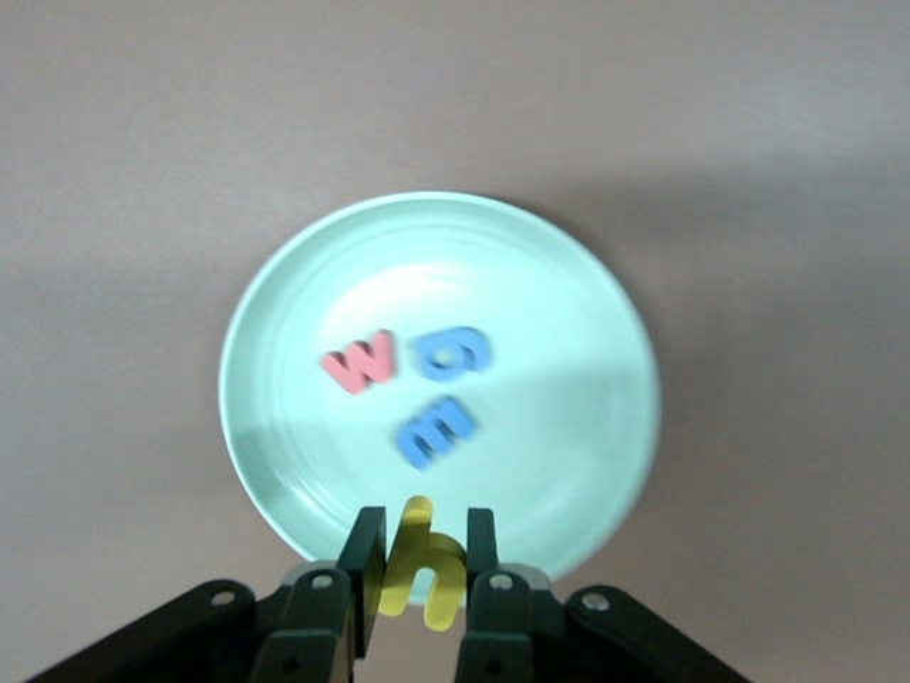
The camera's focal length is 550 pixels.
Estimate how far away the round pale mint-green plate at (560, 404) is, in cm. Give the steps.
Real size: about 19.7 cm
Opposite edges: (222, 362), (659, 398)
Size in the image = sqrt((659 - 222)^2 + (398 - 362)^2) = 438 px
Depth = focal length * real size / size in the image = 550 * 19.7 / 438 = 24.7 cm
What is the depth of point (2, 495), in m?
0.305
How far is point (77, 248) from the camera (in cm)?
26.8
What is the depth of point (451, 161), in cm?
24.8
